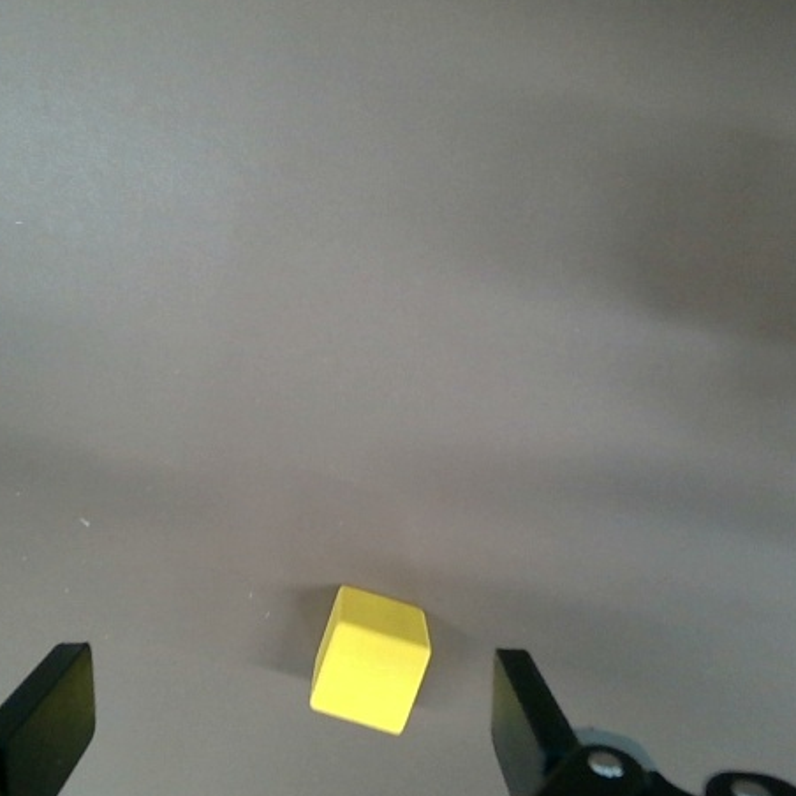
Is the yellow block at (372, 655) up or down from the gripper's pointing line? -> You'd move down.
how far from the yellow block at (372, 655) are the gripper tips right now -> That's about 7.2 in.
